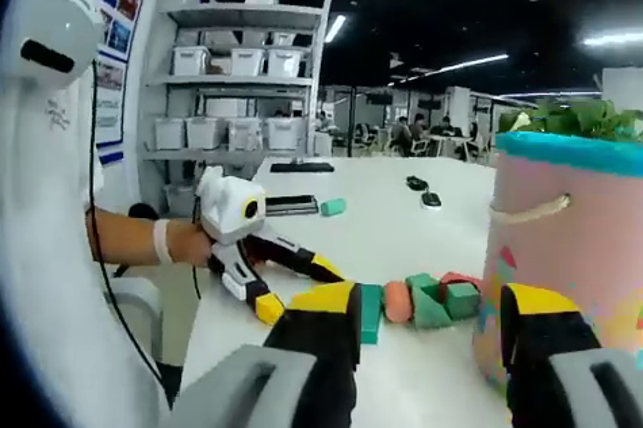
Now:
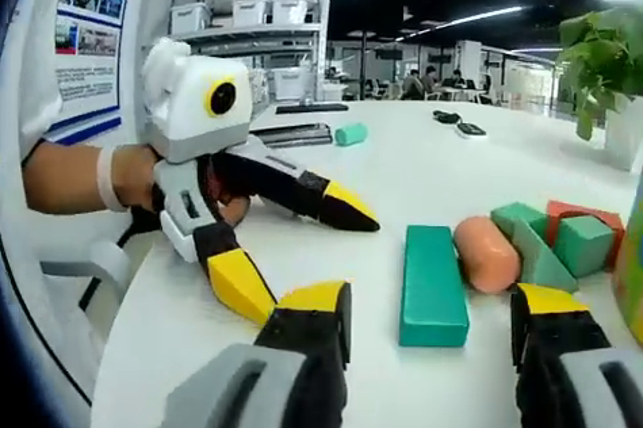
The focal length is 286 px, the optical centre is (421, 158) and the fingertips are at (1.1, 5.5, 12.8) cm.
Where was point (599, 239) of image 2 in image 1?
[465, 298]
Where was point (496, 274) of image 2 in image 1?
[398, 313]
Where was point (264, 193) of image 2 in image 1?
[274, 259]
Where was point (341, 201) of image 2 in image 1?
[322, 266]
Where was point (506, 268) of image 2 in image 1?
[404, 311]
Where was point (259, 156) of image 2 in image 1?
[272, 238]
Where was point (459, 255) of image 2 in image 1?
[383, 300]
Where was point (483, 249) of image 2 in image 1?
[393, 300]
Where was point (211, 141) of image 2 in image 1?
[245, 231]
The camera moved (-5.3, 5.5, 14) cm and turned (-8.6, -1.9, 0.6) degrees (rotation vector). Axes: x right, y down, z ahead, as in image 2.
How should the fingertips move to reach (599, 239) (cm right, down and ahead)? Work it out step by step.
In image 1: (465, 298)
Lens distortion: too large to triangulate
Depth ≈ 14.6 cm
Right of the camera ≈ 10.9 cm
Down from the camera ≈ 4.9 cm
Offset = (right, down, depth) - fingertips = (10.9, 4.9, 14.6) - (1.1, 5.5, 12.8) = (9.8, -0.6, 1.8) cm
Would the fingertips close on that exact spot? no
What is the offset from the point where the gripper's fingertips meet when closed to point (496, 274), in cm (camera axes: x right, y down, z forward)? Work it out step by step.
In image 1: (398, 313)
Lens distortion: too large to triangulate
Depth ≈ 13.5 cm
Right of the camera ≈ 3.8 cm
Down from the camera ≈ 5.9 cm
Offset = (right, down, depth) - fingertips = (3.8, 5.9, 13.5) - (1.1, 5.5, 12.8) = (2.7, 0.4, 0.7) cm
Would the fingertips close on that exact spot? maybe
